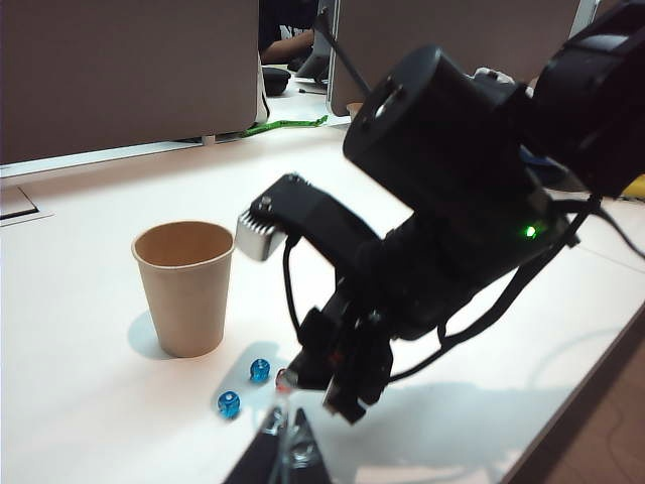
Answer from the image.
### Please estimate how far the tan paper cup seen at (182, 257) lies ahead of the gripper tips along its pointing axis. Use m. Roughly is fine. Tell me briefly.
Around 0.27 m forward.

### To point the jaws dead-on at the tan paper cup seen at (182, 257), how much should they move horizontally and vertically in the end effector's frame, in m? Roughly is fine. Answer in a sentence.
Go 0.12 m to the left and 0.12 m down.

